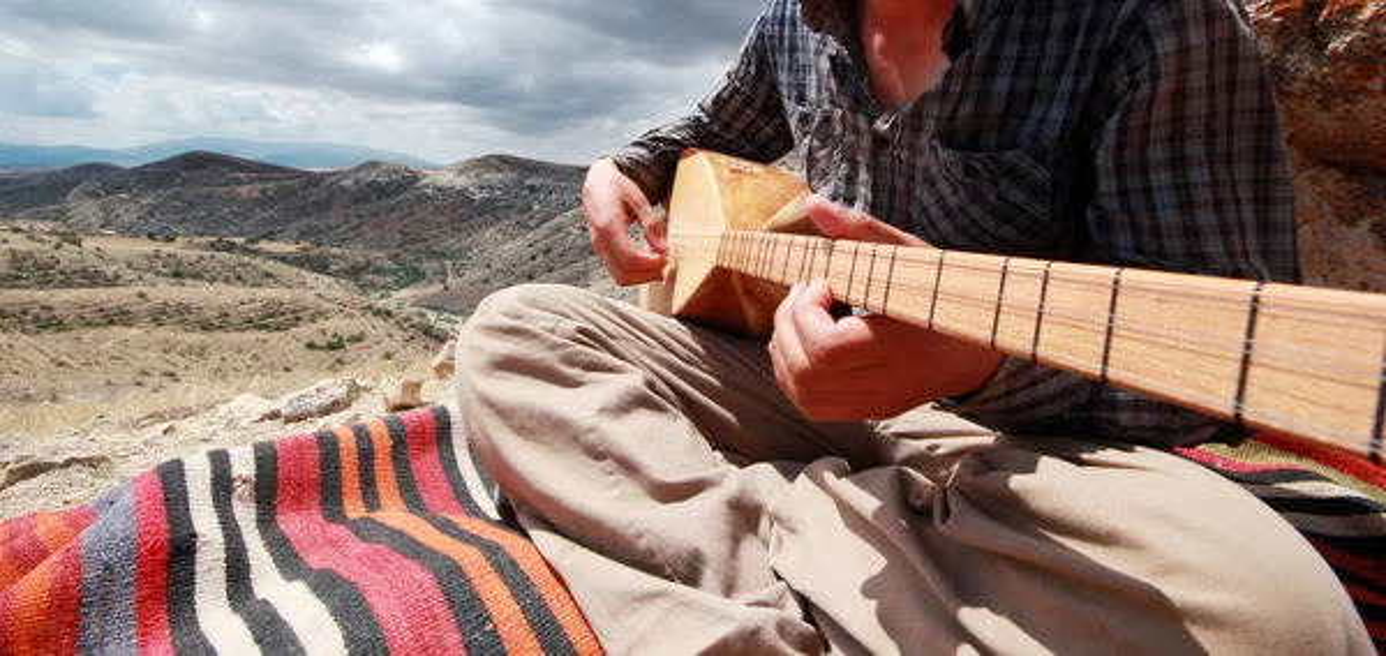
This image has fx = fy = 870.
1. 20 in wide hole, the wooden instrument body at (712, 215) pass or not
Yep.
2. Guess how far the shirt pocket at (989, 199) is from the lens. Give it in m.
0.817 m.
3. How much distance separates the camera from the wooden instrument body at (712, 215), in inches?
45.5 in.
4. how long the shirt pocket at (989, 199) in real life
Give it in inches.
6.2 in.
